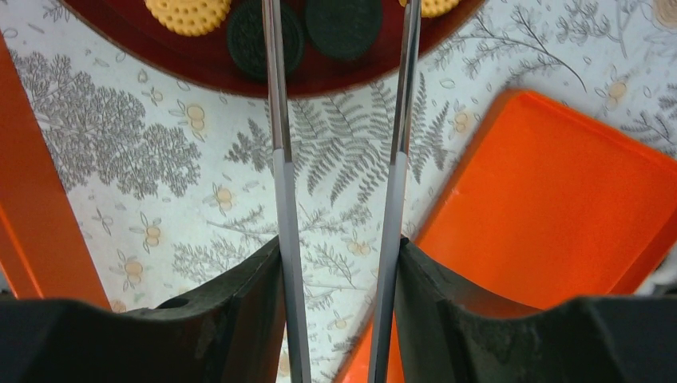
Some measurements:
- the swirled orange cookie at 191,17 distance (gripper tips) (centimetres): 15
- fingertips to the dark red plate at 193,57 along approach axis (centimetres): 11
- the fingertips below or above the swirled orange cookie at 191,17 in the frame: below
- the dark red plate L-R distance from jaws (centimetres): left: 9
